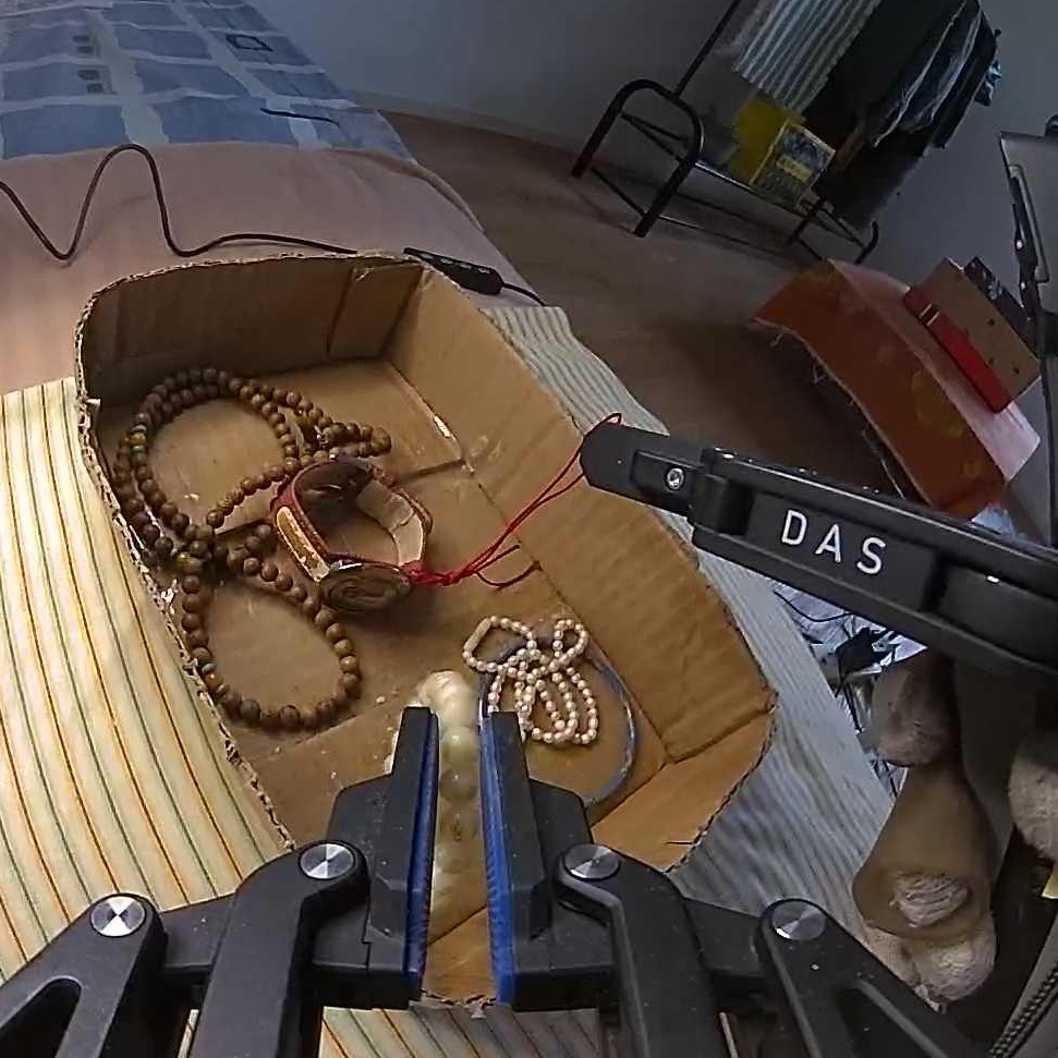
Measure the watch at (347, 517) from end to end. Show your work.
Physical span ≈ 5.9 cm
Edges: (309, 464), (403, 595)
Span in pixels = sqrt((403 - 309)^2 + (595 - 464)^2) = 161 px
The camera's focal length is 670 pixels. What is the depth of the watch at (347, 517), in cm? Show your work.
Depth = focal length * physical span / span in pixels = 670 * 5.9 / 161 = 24.6 cm
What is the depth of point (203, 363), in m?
0.27
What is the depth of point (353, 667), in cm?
23.0
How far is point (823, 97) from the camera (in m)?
1.63
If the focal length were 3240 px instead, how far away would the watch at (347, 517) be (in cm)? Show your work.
Depth = focal length * physical span / span in pixels = 3240 * 5.9 / 161 = 118.7 cm
